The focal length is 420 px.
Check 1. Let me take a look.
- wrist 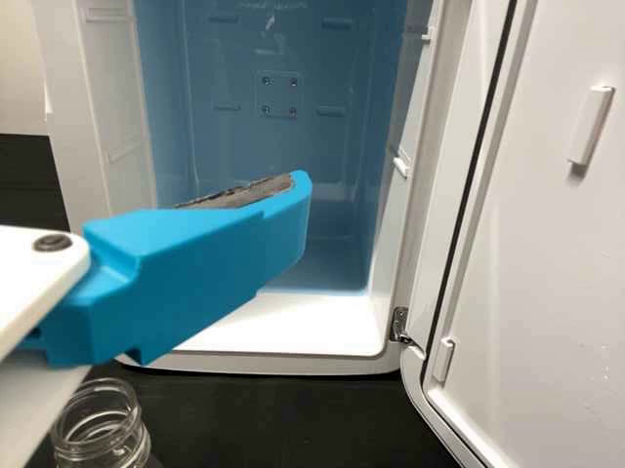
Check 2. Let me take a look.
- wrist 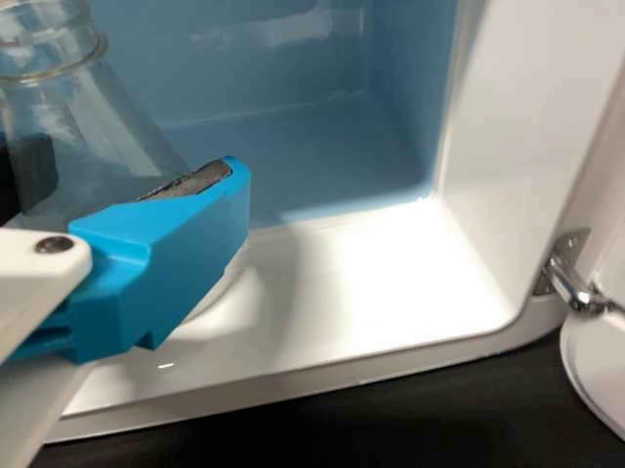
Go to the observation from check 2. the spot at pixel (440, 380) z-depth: 19.2 cm
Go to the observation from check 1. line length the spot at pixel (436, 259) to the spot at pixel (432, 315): 4.2 cm
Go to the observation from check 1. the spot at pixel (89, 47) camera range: 28.3 cm
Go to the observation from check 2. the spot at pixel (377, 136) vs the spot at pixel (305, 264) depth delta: 6.3 cm
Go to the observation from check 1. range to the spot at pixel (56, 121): 29.5 cm
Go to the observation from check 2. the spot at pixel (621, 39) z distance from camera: 11.0 cm
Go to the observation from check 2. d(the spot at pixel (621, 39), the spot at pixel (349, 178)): 15.3 cm
